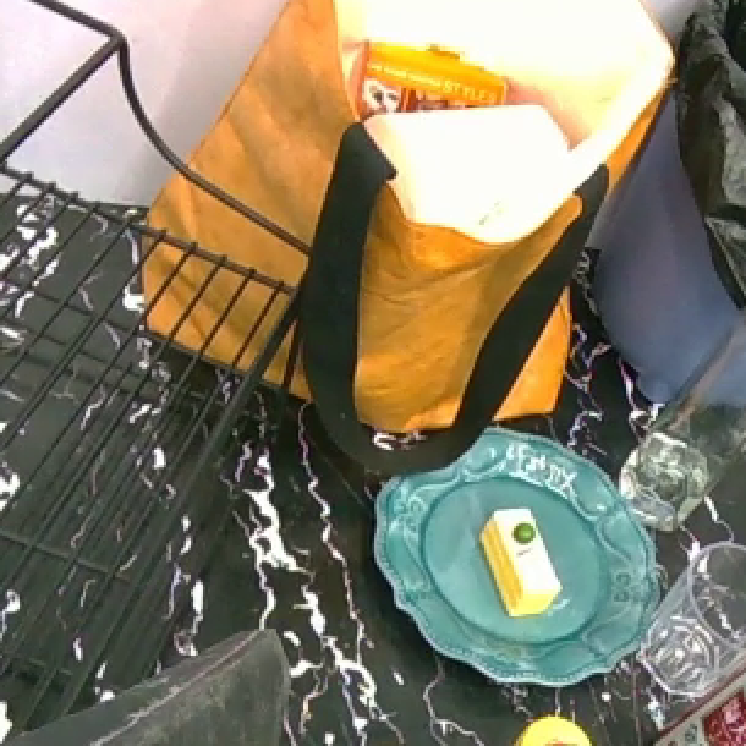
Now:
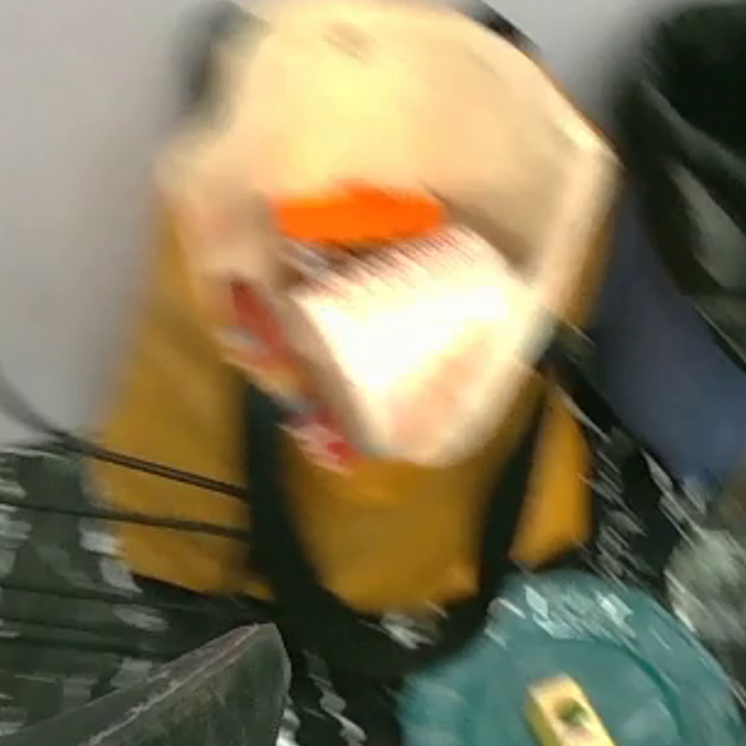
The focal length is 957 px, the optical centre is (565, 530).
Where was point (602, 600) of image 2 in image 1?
[562, 462]
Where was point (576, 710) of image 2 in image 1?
[530, 538]
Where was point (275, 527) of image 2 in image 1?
[333, 271]
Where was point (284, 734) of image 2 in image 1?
[260, 494]
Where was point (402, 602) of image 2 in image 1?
[390, 417]
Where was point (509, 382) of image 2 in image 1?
[559, 207]
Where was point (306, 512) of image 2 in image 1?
[370, 265]
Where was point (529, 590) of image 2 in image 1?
[502, 436]
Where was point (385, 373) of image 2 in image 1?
[442, 193]
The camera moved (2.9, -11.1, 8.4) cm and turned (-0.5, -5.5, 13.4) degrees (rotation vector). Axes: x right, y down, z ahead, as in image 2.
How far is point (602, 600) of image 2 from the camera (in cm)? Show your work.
Same point in image 1: (562, 462)
Lens distortion: small
Without the rotation = (562, 462) rotated by (0.5, 5.5, -13.4) degrees = (637, 445)
Disparity in y = 445 − 600 = -155 px
Pixels from centre = 445 − 530 = -85 px
Depth = (focal length × move down − pixels from centre × move ahead) / disparity = (957 × (-11.1) − (-85) × 8.4) / (-155) = (-10622.7 − (-714)) / (-155) = -9908.7 / (-155) = 63.9 cm
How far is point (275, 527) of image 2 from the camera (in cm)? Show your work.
Same point in image 1: (333, 271)
Lens distortion: small
Without the rotation = (333, 271) rotated by (0.5, 5.5, -13.4) degrees = (374, 317)
Disparity in y = 317 − 527 = -210 px
Pixels from centre = 317 − 530 = -213 px
Depth = (focal length × move down − pixels from centre × move ahead) / disparity = (957 × (-11.1) − (-213) × 8.4) / (-210) = (-10622.7 − (-1789.2)) / (-210) = -8833.5 / (-210) = 42.1 cm
